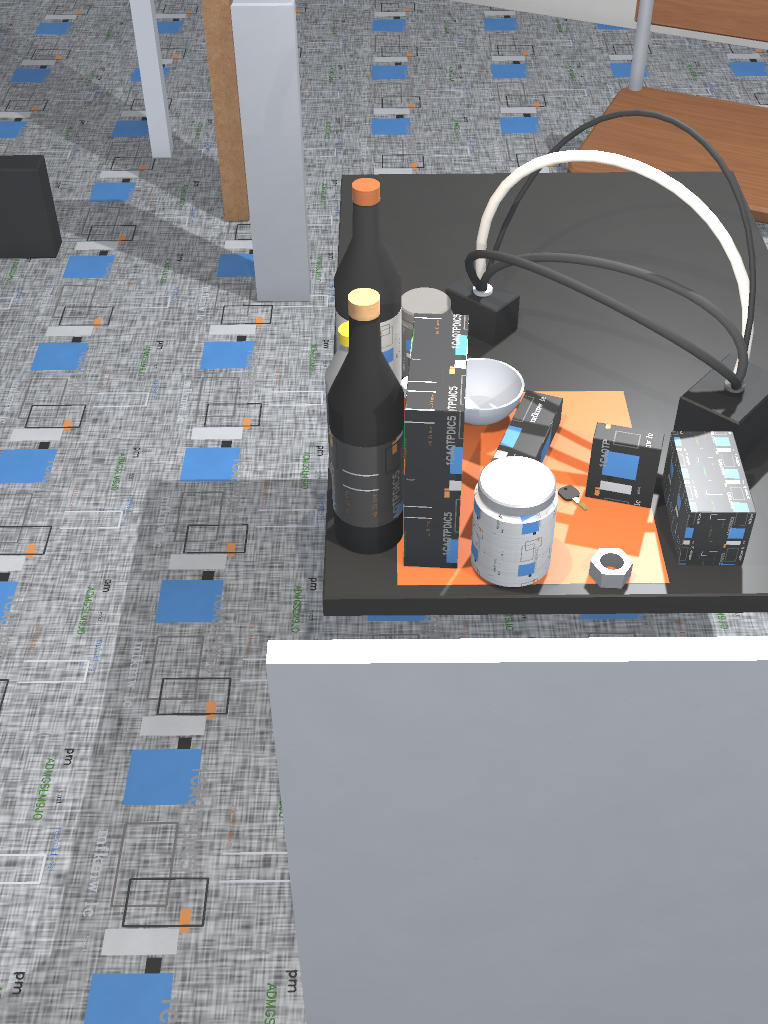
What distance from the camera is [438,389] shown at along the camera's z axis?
46.62 inches

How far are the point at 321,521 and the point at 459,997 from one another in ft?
4.133

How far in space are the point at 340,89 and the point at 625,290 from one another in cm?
220.2

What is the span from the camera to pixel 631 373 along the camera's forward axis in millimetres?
1555

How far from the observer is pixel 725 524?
1.264m

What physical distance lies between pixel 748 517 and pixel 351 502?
16.04 inches

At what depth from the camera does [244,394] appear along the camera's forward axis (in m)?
2.553

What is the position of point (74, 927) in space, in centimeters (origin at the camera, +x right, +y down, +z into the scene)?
(-42.4, 56.9, 168.2)

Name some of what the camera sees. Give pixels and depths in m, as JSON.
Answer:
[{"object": "key", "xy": [571, 495], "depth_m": 1.382}, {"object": "bottle", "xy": [366, 437], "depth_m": 1.210}]

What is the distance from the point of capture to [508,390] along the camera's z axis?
150.0 cm

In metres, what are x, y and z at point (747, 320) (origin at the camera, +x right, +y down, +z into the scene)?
(0.408, -0.215, 1.380)

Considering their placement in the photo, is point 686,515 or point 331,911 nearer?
point 331,911

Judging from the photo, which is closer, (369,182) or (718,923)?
(718,923)

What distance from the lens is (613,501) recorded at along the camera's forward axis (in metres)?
1.378

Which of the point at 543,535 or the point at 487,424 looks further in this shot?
the point at 487,424

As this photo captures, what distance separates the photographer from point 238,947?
165.9 centimetres

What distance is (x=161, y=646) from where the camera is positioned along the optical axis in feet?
6.729

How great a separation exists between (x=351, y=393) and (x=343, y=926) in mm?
489
